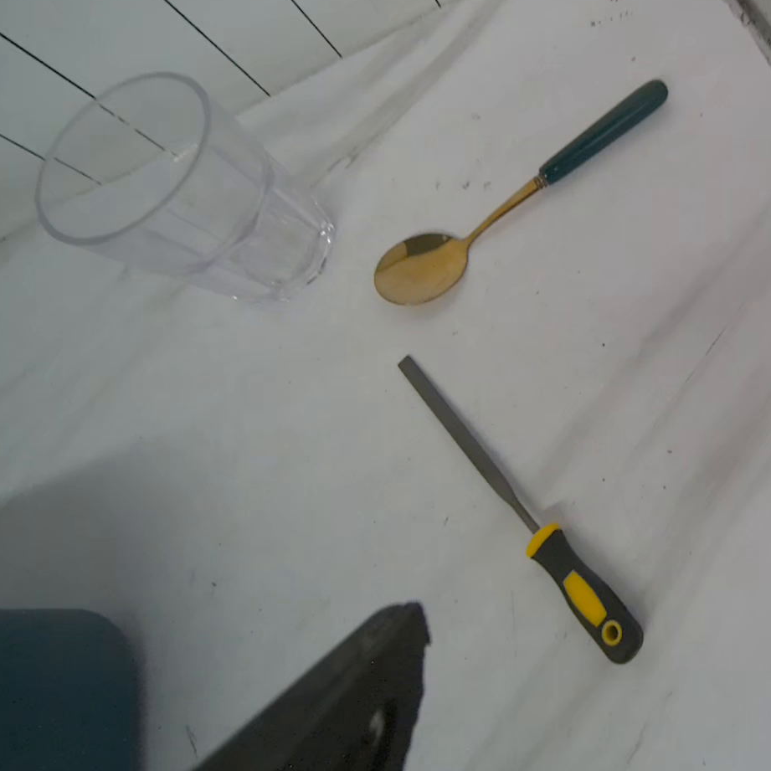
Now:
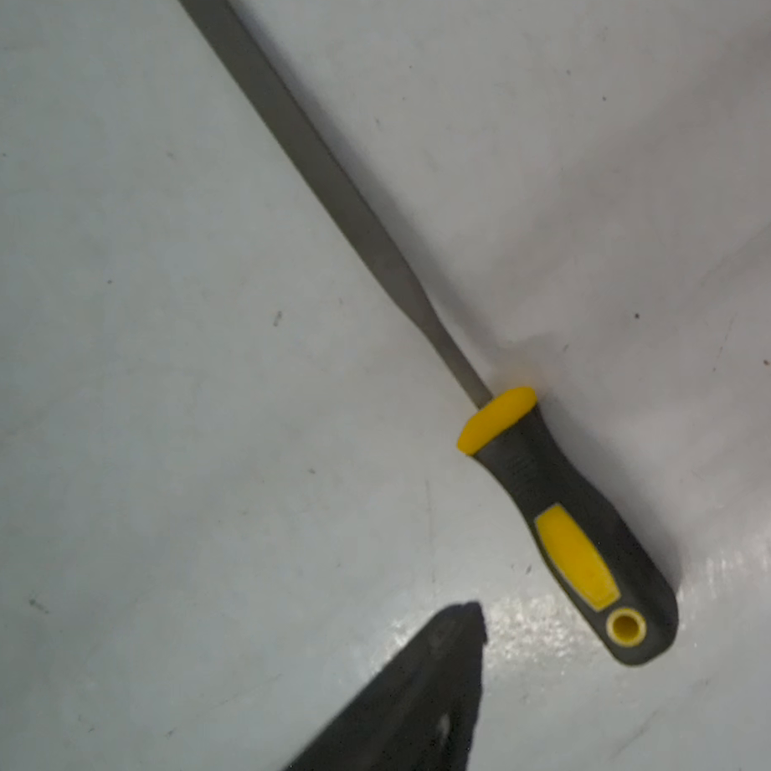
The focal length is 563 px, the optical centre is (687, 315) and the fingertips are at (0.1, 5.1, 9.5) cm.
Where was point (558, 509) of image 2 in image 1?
[573, 573]
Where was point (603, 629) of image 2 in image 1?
[600, 637]
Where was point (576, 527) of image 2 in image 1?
[583, 580]
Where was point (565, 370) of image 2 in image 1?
[574, 514]
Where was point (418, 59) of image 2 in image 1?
[507, 397]
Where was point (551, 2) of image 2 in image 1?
[556, 365]
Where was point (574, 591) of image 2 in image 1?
[584, 617]
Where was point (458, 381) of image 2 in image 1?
[527, 526]
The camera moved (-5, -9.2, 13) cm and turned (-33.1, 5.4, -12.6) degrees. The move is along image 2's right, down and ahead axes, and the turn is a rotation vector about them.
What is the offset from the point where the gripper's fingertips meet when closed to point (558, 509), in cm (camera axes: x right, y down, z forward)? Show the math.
In image 1: (573, 573)
Lens distortion: small
Without the rotation = (573, 573) rotated by (33.1, -5.4, 12.6) degrees = (510, 200)
Disparity in y = 200 - 509 = -309 px
Pixels from centre = 200 - 315 = -115 px
Depth = (focal length × move down - pixels from centre × move ahead) / disparity = (563 × (-9.2) - (-115) × 13) / (-309) = (-5179.6 - (-1495)) / (-309) = -3684.6 / (-309) = 11.9 cm
Right of the camera ≈ -2.7 cm
Down from the camera ≈ 3.8 cm
Offset = (right, down, depth) - fingertips = (-2.7, 3.8, 11.9) - (0.1, 5.1, 9.5) = (-2.8, -1.3, 2.4) cm
Is that point where the fingertips would close? no
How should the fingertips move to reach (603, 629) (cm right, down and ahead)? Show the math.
In image 1: (600, 637)
Lens distortion: small
Without the rotation = (600, 637) rotated by (33.1, -5.4, 12.6) degrees = (531, 258)
Disparity in y = 258 - 629 = -371 px
Pixels from centre = 258 - 315 = -57 px
Depth = (focal length × move down - pixels from centre × move ahead) / disparity = (563 × (-9.2) - (-57) × 13) / (-371) = (-5179.6 - (-741)) / (-371) = -4438.6 / (-371) = 12.0 cm
Right of the camera ≈ -1.8 cm
Down from the camera ≈ 6.2 cm
Offset = (right, down, depth) - fingertips = (-1.8, 6.2, 12.0) - (0.1, 5.1, 9.5) = (-1.9, 1.1, 2.5) cm
Is that point where the fingertips would close? no
